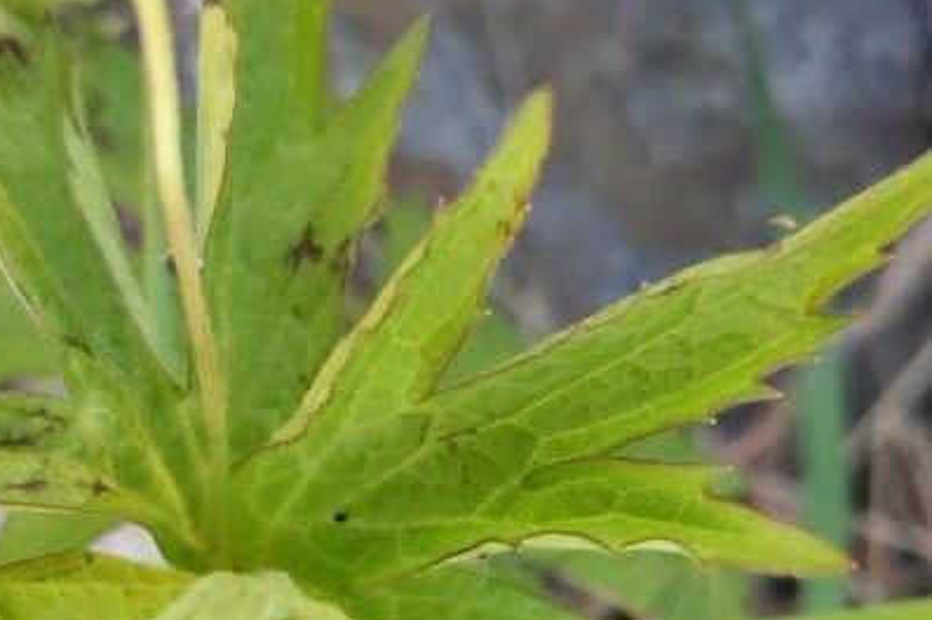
Give an estimate of the distance between the spot at pixel (181,529) and the palmate leaf @ (66,257).
=> 22 mm
Where along the depth axis is the palmate leaf @ (66,257), counting from the camera?
=> 206 mm
How far into the scene is the green leaf @ (496,513), counting from the camera?
=> 204 mm
Range to the spot at pixel (635,407)?
=> 202 mm
Figure out whether the spot at pixel (423,468) or the spot at pixel (397,233) is nearer the camera.
=> The spot at pixel (423,468)
Is the spot at pixel (181,529) more than 350 mm from where the picture was taken? (Y/N)
=> N
How distant is the green leaf @ (496,513) from the spot at pixel (423,468)?
=> 7 mm
